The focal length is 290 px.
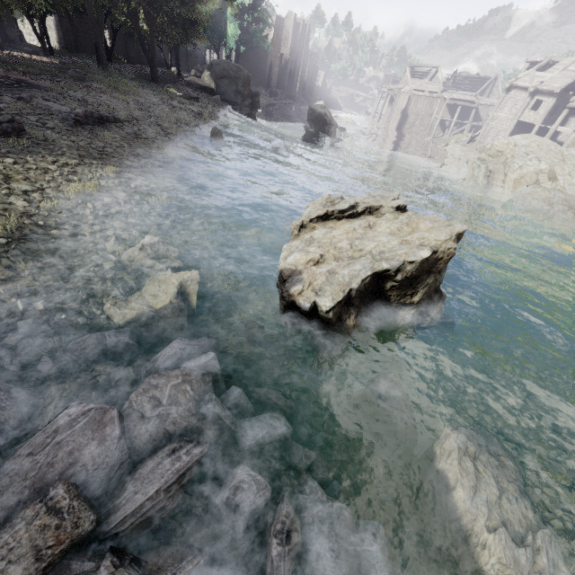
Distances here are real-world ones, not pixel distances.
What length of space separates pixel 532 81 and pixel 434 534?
42.8m

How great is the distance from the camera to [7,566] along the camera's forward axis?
1.90m

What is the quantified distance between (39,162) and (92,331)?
5106 mm

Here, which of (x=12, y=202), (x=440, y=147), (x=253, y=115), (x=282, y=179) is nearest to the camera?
(x=12, y=202)

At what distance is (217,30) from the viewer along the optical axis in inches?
1307

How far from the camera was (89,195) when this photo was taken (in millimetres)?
6340

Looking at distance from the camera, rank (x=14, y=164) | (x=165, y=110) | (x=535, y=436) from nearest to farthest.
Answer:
(x=535, y=436) → (x=14, y=164) → (x=165, y=110)

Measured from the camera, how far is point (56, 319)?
4.01m

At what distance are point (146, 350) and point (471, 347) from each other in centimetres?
646

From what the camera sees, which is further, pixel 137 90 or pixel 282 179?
pixel 137 90

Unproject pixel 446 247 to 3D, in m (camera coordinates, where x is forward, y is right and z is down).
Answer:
(4.26, 2.36, -0.59)

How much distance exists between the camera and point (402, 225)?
5.14 m

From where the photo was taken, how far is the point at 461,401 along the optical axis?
5109 millimetres

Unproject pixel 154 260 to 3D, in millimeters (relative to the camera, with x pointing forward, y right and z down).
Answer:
(5355, -2469, -510)

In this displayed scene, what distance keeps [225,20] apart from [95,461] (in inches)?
1755

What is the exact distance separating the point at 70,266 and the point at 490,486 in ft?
21.9

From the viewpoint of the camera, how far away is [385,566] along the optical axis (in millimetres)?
2846

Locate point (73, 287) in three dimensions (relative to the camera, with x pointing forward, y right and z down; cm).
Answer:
(447, -333, -1)

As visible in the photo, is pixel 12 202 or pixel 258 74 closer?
pixel 12 202

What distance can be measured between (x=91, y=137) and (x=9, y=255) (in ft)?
20.4

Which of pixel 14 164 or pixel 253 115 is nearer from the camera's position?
pixel 14 164

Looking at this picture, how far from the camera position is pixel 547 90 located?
94.4 ft

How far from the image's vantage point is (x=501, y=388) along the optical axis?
543 cm
